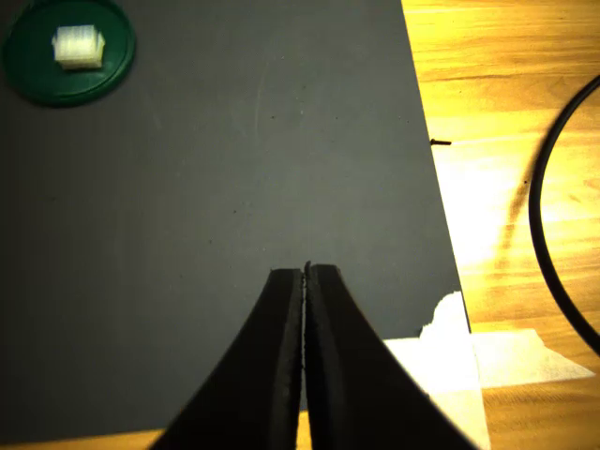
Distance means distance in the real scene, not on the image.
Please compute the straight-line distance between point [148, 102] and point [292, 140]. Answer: about 0.08 metres
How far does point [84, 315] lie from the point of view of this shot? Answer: about 0.28 metres
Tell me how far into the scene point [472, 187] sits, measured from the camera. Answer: about 0.31 metres
